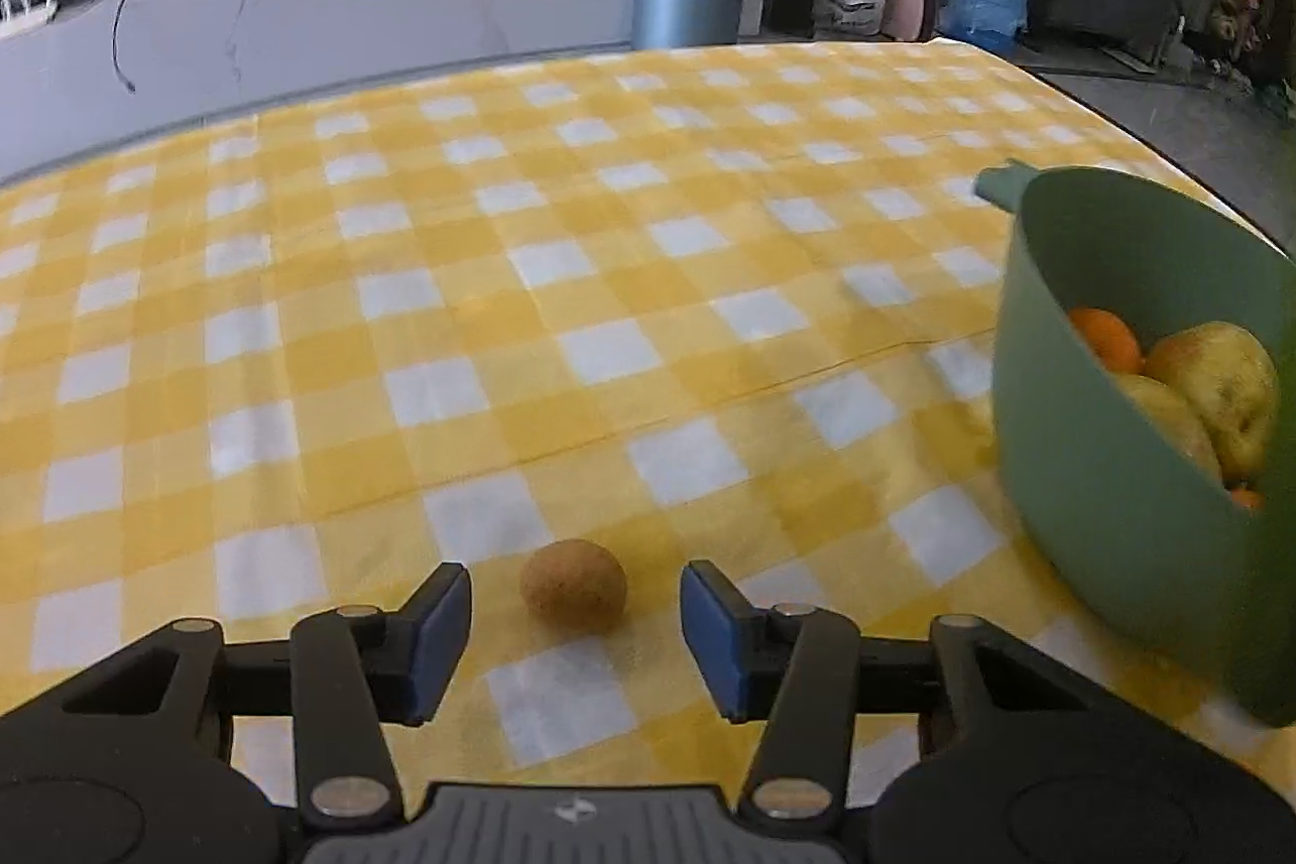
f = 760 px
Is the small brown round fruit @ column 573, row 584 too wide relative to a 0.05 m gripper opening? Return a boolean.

false

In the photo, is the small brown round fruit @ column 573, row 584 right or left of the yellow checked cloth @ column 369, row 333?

right

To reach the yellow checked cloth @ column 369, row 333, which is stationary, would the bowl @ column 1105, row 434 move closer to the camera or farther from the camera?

farther

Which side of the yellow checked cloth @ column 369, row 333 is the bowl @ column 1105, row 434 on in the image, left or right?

right

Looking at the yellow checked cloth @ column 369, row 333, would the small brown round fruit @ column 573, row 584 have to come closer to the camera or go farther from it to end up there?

farther

